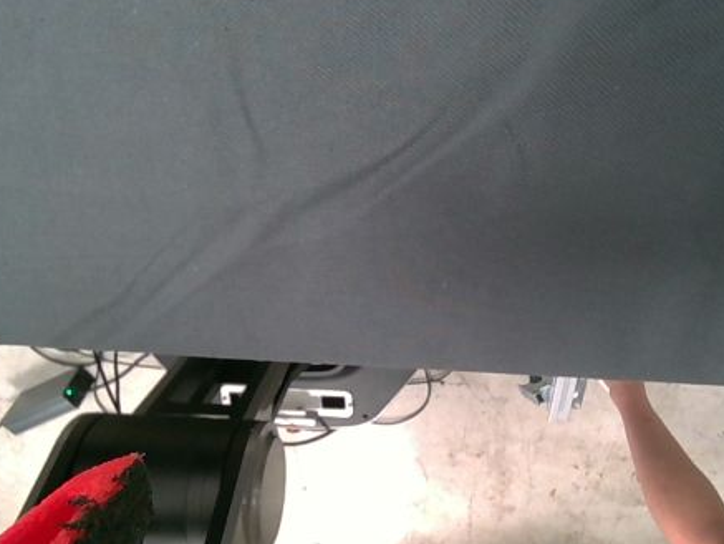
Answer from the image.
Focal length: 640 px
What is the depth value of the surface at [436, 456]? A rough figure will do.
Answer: approx. 1454 millimetres
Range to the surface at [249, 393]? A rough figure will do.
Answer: approx. 600 millimetres
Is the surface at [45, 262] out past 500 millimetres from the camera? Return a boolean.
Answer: false
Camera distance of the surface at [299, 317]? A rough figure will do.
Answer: approx. 227 millimetres
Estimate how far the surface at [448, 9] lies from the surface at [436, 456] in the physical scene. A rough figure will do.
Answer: approx. 1387 millimetres
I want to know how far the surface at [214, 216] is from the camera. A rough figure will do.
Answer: approx. 208 millimetres
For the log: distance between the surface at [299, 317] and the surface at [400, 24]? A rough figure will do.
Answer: approx. 103 millimetres
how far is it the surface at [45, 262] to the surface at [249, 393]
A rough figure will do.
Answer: approx. 394 millimetres
